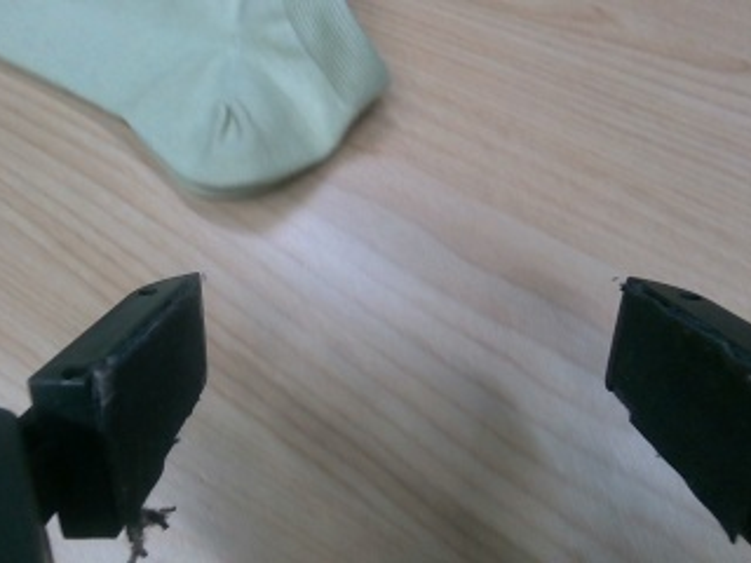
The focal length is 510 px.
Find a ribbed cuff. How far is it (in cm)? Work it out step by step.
Position in the image: (343, 55)
Opposite edges: (313, 60), (361, 30)
Apparent size = √((361 − 313)² + (60 − 30)²) = 57 px
Real size ≈ 1.8 cm
Depth = focal length × real size / apparent size = 510 × 1.8 / 57 = 16.1 cm
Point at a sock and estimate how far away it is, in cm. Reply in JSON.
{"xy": [240, 80], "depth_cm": 16.2}
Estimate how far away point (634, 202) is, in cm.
14.8
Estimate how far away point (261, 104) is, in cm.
15.9
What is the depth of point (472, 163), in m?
0.155
